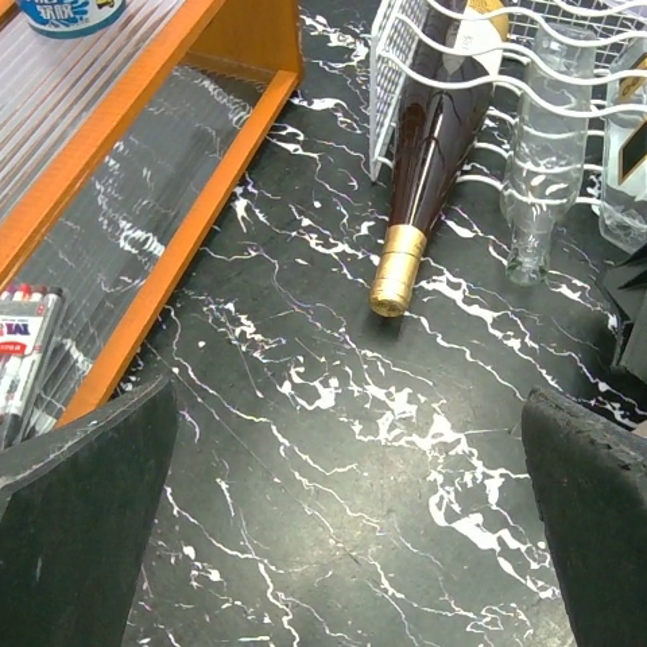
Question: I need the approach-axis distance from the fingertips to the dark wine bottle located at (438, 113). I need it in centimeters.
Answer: 33.5 centimeters

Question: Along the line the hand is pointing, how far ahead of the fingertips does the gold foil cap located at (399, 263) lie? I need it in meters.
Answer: 0.218 meters

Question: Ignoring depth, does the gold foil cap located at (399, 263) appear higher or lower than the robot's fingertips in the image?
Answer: higher

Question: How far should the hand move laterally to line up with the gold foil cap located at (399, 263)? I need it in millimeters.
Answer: right 34 millimeters

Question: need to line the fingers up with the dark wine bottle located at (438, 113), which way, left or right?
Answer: right

